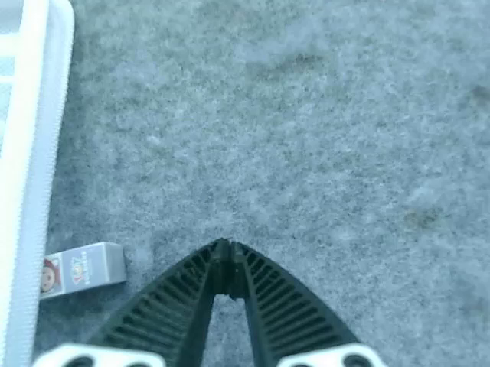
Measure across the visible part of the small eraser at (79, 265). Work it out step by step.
True span: about 1.6 cm
Edge pixels: (76, 248), (85, 289)
Span in the image = sqrt((85 - 76)^2 + (289 - 248)^2) = 42 px
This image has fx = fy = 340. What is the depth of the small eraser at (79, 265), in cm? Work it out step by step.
Distance = focal length * true span / span in the image = 340 * 1.6 / 42 = 13.0 cm
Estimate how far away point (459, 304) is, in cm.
13.1
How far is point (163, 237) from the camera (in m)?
0.146
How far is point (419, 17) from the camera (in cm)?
15.5
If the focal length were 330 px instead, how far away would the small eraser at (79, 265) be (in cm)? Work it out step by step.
Distance = focal length * true span / span in the image = 330 * 1.6 / 42 = 12.6 cm
